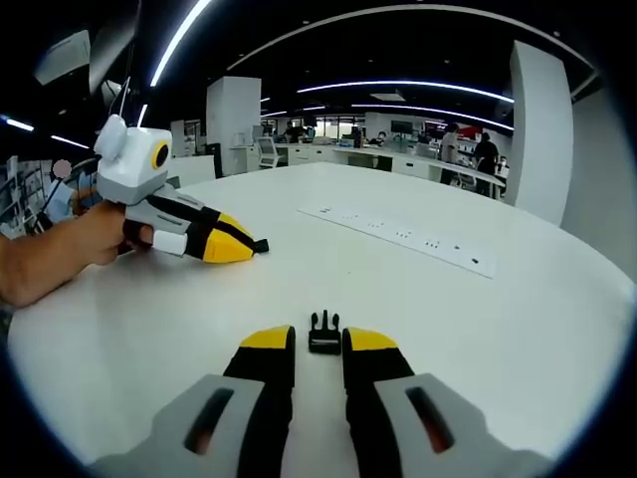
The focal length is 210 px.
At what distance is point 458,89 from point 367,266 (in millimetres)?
5080

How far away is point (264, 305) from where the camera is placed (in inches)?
5.92

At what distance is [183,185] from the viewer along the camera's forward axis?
1715 millimetres

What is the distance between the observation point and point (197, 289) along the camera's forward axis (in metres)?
0.160

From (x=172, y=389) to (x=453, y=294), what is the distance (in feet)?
0.743

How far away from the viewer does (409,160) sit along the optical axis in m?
2.011

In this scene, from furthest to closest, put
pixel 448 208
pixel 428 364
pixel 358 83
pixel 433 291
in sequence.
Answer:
pixel 358 83, pixel 448 208, pixel 433 291, pixel 428 364

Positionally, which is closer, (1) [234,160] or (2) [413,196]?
(2) [413,196]

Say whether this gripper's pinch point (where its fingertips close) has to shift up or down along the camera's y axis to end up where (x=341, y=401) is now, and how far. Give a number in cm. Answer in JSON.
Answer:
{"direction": "down", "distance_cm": 3.0}

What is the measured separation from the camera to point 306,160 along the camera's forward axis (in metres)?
2.946

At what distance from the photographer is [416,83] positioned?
325.8 cm

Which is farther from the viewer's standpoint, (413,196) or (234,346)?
(413,196)

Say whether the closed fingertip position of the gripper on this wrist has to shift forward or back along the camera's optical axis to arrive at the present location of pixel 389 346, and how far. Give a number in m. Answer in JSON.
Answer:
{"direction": "back", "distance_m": 0.041}

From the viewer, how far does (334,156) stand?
2.705 m

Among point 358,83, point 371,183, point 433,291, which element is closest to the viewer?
point 433,291

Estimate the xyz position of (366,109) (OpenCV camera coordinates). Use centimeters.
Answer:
(129.7, -342.4, 464.3)

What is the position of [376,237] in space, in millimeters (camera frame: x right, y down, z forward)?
(74, -2, 254)

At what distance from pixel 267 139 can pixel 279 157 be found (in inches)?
16.05

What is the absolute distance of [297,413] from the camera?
0.256 ft

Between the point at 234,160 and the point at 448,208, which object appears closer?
the point at 448,208

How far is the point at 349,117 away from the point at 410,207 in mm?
5456

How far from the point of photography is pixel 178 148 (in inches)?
168.29

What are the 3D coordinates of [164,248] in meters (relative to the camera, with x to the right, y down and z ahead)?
(-0.132, 0.008, 0.145)

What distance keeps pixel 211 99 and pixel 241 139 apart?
1459 mm

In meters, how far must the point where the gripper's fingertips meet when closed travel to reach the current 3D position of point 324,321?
0.007

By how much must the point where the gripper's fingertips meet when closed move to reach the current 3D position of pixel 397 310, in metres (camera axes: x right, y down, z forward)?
(0.050, -0.001, 0.017)

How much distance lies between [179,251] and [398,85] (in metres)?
5.469
